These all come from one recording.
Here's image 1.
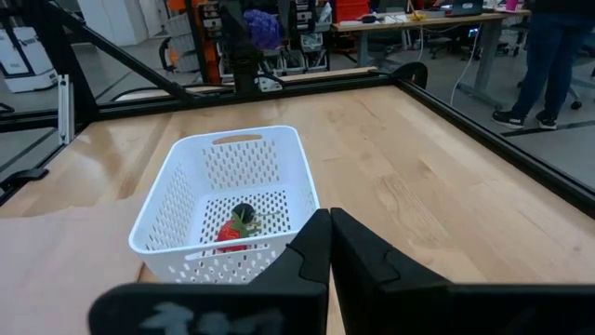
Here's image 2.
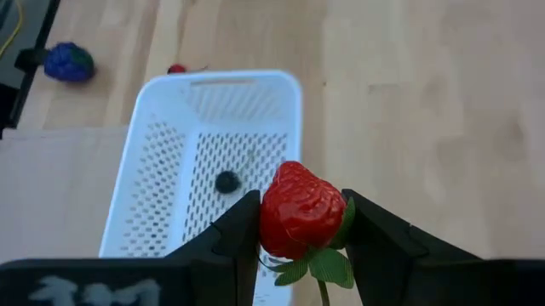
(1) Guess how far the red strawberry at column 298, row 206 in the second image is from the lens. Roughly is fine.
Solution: around 10 centimetres
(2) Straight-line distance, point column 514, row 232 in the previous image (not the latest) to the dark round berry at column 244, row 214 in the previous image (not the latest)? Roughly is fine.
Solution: around 31 centimetres
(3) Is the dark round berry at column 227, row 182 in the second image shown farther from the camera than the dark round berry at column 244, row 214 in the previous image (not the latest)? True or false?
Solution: false
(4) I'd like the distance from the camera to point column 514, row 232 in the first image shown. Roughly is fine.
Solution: around 33 centimetres
